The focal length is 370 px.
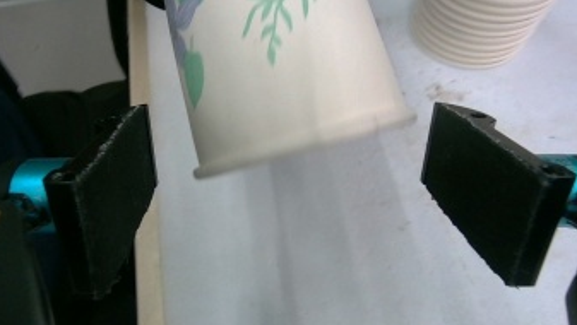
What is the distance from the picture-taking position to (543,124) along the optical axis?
0.220 metres

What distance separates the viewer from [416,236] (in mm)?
190

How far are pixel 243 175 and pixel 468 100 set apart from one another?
141mm

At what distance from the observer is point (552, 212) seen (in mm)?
73

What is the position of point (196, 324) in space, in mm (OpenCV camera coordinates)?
(-43, 75, 171)

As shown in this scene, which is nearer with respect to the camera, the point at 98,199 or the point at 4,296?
the point at 4,296

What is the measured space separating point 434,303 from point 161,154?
0.523 feet

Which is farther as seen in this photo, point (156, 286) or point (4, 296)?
point (156, 286)

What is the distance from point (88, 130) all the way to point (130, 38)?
11.3 cm

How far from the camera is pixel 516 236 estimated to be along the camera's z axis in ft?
0.257

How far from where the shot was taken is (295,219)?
19.4 cm

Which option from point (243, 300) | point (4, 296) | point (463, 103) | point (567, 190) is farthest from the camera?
point (463, 103)

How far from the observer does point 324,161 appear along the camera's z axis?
21.0 cm

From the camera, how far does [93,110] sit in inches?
13.16

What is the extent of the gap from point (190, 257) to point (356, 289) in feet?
0.268

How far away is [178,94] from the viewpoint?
23.3cm

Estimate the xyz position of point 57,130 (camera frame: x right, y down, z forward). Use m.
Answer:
(-0.210, -0.029, 0.321)

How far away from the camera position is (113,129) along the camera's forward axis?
8.7cm

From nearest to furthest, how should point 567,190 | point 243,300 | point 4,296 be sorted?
point 4,296 < point 567,190 < point 243,300

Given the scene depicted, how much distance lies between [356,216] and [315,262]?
32 millimetres

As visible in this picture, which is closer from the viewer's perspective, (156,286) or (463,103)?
(156,286)

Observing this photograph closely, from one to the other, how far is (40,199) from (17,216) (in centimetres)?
1.2

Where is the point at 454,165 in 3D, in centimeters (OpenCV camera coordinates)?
(4.3, 0.1, 10.0)
